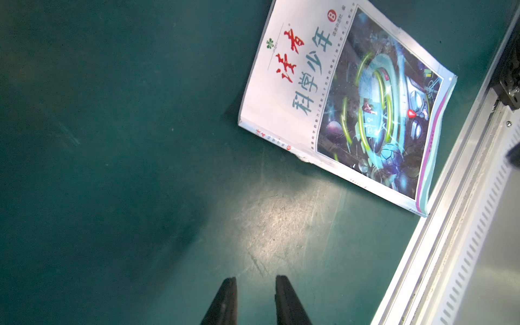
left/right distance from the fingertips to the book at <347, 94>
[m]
right by 0.096
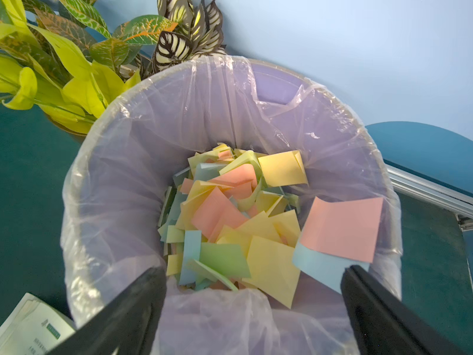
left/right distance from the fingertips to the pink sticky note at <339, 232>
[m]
right by 0.080
